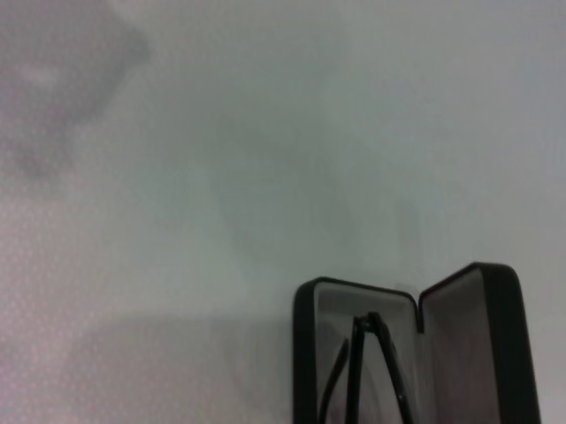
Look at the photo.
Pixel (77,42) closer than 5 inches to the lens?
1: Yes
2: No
2
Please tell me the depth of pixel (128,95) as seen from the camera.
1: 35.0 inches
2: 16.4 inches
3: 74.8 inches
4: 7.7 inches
4
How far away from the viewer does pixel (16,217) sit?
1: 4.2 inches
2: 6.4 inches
2
